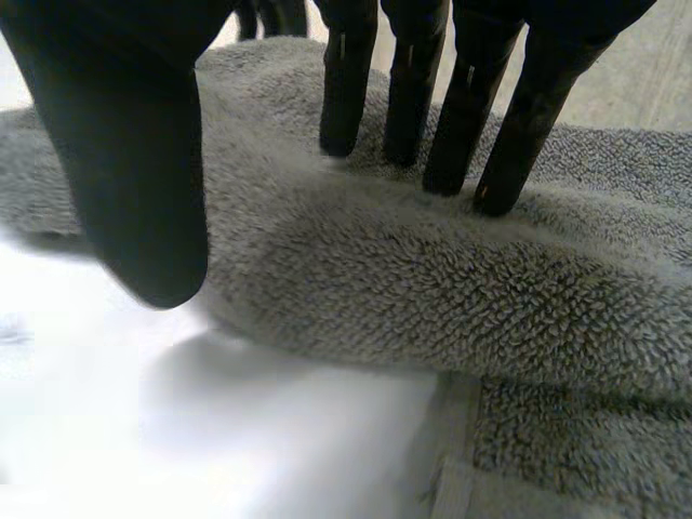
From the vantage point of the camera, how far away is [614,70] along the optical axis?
549 millimetres

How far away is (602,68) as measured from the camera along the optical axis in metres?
0.557

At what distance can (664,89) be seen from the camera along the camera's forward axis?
0.520 m

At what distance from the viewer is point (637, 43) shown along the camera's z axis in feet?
1.723

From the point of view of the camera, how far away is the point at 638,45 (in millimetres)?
525

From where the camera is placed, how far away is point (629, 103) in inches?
21.58
